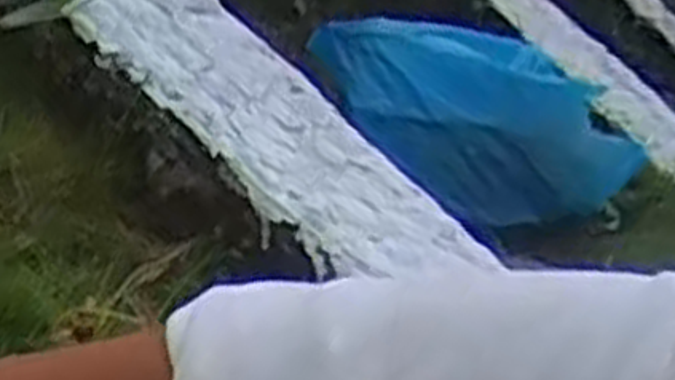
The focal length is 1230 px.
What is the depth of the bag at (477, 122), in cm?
106.1
